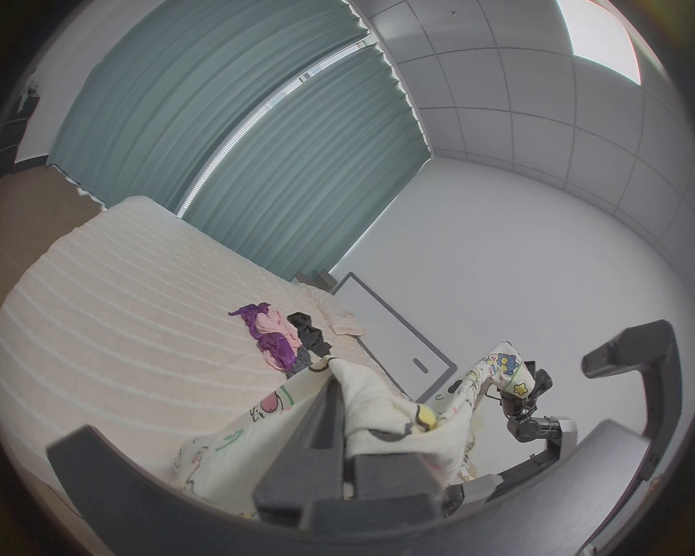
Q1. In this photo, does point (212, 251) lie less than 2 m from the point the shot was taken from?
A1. Yes

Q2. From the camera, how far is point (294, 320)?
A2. 1.01 m

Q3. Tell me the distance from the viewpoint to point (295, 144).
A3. 1.44 m

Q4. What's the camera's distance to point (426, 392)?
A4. 1.22 m

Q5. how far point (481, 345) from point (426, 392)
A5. 0.54 m

